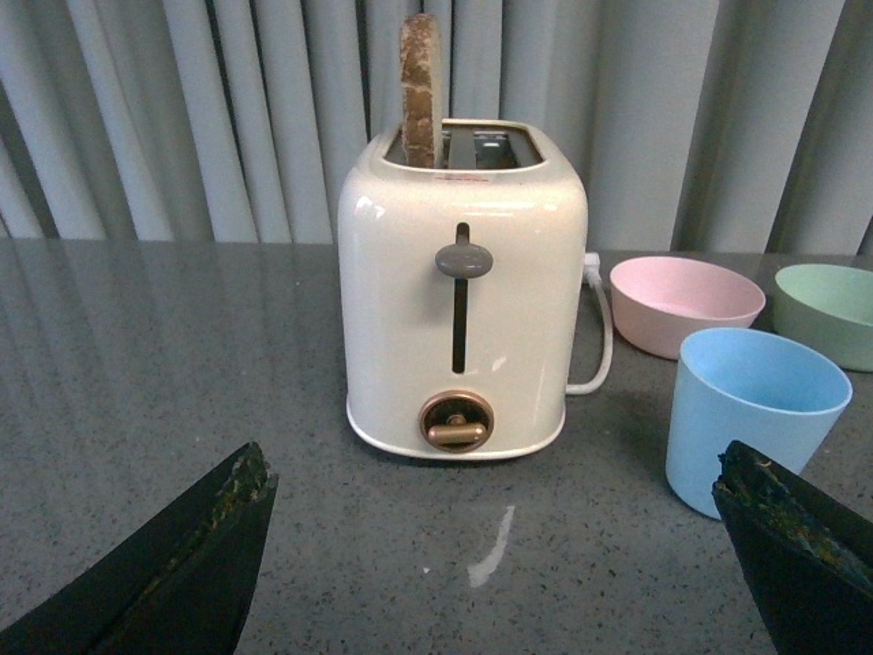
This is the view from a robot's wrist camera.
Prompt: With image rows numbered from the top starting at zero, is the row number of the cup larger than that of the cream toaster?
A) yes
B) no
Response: A

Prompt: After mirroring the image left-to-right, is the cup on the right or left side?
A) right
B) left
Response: B

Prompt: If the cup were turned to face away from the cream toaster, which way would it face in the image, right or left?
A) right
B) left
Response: A

